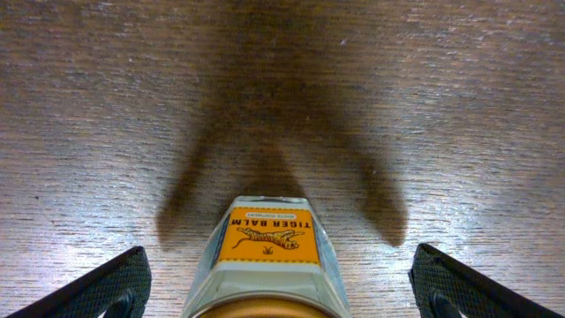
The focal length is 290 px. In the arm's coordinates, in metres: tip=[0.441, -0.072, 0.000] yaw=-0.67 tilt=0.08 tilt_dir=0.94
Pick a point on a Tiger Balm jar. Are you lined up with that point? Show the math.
Tiger Balm jar: pixel (267, 274)
Where the gripper would land: (280, 242)
Error right in the picture ≈ -0.002 m
Error up in the picture ≈ 0.022 m (as if seen from straight overhead; perspective puts the point's pixel below the landing spot)
Picture right, in the arm's axes = (cos(yaw), sin(yaw)) = (cos(-0.67), sin(-0.67)) = (0.784, -0.621)
Picture up, in the arm's axes = (-sin(yaw), cos(yaw)) = (0.621, 0.784)
Move = error right · picture right + error up · picture up = -0.002 · (0.784, -0.621) + 0.022 · (0.621, 0.784) = (0.012, 0.018) m
Goal = tip + move = (0.441, -0.072) + (0.012, 0.018) = (0.453, -0.054) m
Length of the move = √(0.012² + 0.018²) = 0.022 m
Lined up (within 0.02 m)? 0.022 ≥ 0.02, so no
